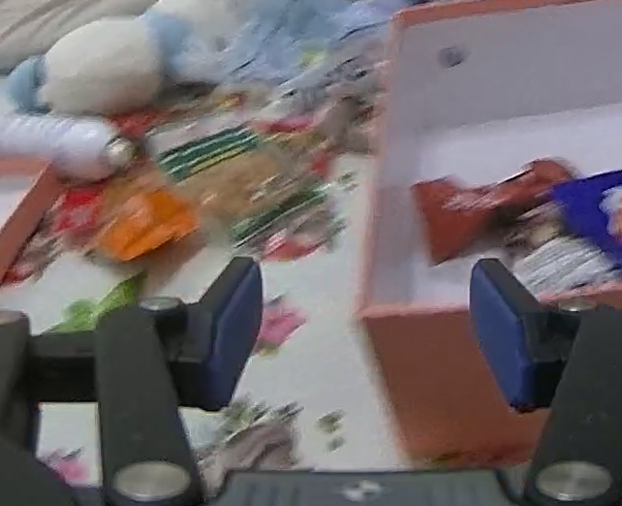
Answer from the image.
(1) Where in the image do you see a red packet, and how far from the camera (in centimetres)?
Solution: 471,206, 47.7 centimetres
